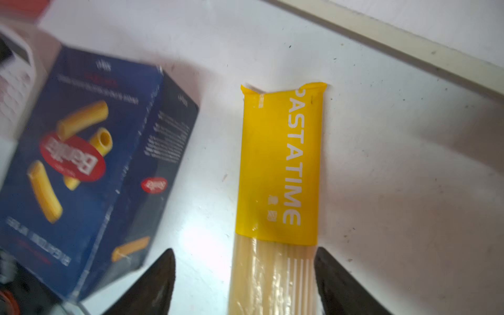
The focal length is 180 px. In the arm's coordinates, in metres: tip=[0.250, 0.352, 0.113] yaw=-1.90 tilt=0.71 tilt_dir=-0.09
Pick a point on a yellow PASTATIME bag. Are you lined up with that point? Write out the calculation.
Yellow PASTATIME bag: at (277, 215)
Going straight down, the gripper lands at: (255, 232)
Error right in the picture ≈ 0.021 m
Error up in the picture ≈ 0.013 m
Picture right, in the arm's axes = (cos(yaw), sin(yaw)) = (cos(-1.90), sin(-1.90)) = (-0.323, -0.946)
Picture up, in the arm's axes = (-sin(yaw), cos(yaw)) = (0.946, -0.323)
Move = error right · picture right + error up · picture up = 0.021 · (-0.323, -0.946) + 0.013 · (0.946, -0.323) = (0.006, -0.024) m
New position = tip + move = (0.250, 0.352) + (0.006, -0.024) = (0.256, 0.328) m
Distance to move = √(0.006² + (-0.024)²) = 0.025 m
Lined up (within 0.02 m)? 0.025 ≥ 0.02, so no
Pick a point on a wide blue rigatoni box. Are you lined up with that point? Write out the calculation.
Wide blue rigatoni box: at (88, 184)
Going straight down, the gripper lands at: (255, 232)
Error right in the picture ≈ -0.144 m
Error up in the picture ≈ 0.042 m
Picture right, in the arm's axes = (cos(yaw), sin(yaw)) = (cos(-1.90), sin(-1.90)) = (-0.323, -0.946)
Picture up, in the arm's axes = (-sin(yaw), cos(yaw)) = (0.946, -0.323)
Move = error right · picture right + error up · picture up = -0.144 · (-0.323, -0.946) + 0.042 · (0.946, -0.323) = (0.086, 0.123) m
New position = tip + move = (0.250, 0.352) + (0.086, 0.123) = (0.336, 0.475) m
Distance to move = √(0.086² + 0.123²) = 0.150 m
Lined up (within 0.02 m)? 0.150 ≥ 0.02, so no
